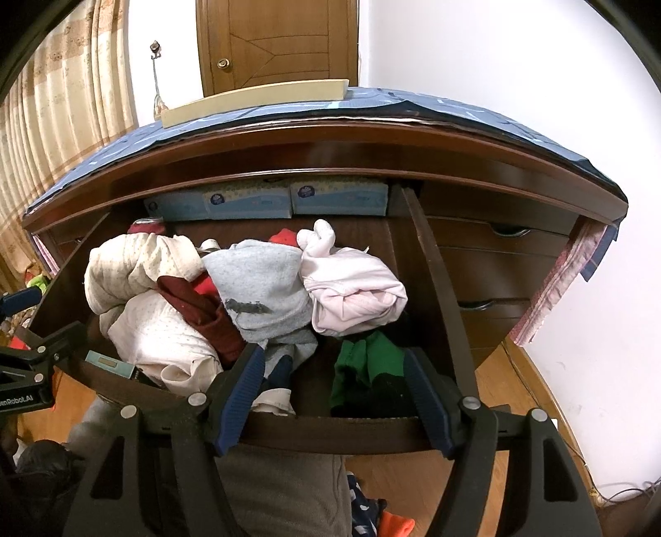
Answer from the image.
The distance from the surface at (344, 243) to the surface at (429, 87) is 0.946 metres.
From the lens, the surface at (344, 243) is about 0.289 metres away.
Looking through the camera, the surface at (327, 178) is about 0.281 metres away.
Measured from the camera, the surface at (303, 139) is 0.187 metres away.
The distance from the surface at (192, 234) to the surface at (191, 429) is 0.322 metres.
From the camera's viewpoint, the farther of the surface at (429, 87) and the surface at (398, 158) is the surface at (429, 87).
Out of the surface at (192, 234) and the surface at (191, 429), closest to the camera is the surface at (191, 429).
